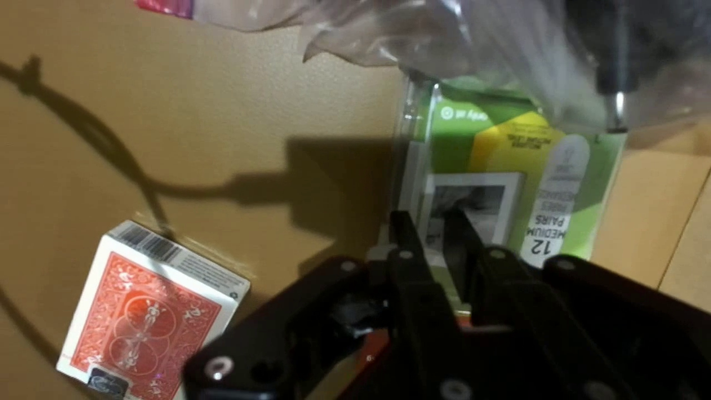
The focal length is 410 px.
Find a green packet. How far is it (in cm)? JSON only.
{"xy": [497, 165], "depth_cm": 16.5}
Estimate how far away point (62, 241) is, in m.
0.219
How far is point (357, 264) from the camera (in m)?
0.122
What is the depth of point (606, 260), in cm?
20.3
